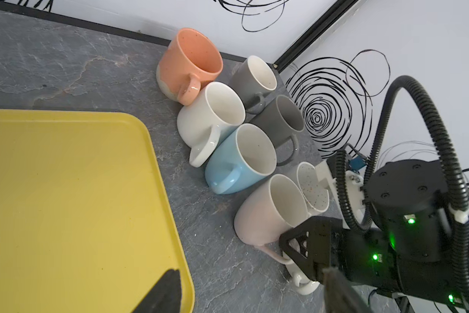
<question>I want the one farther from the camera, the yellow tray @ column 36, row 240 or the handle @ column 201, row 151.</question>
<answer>The handle, I'd say.</answer>
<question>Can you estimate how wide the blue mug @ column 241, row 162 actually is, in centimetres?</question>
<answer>Roughly 7.3 cm.</answer>
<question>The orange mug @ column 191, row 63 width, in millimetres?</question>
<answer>Maybe 83 mm.</answer>
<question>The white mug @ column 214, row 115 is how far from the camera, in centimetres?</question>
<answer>I'd estimate 38.1 cm.</answer>
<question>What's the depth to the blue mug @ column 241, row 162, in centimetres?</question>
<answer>It's 34.9 cm away.</answer>
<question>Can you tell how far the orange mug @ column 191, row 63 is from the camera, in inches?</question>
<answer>Roughly 15.4 in.</answer>
